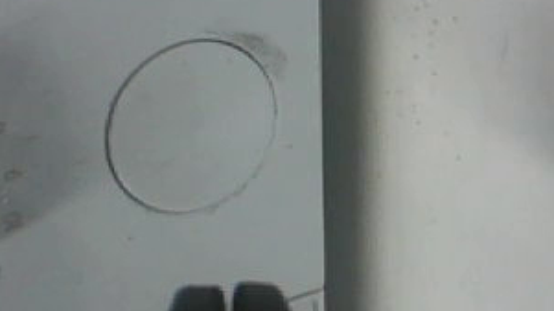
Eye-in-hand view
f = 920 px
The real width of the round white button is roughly 3.6 cm.
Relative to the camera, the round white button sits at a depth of 17.5 cm.
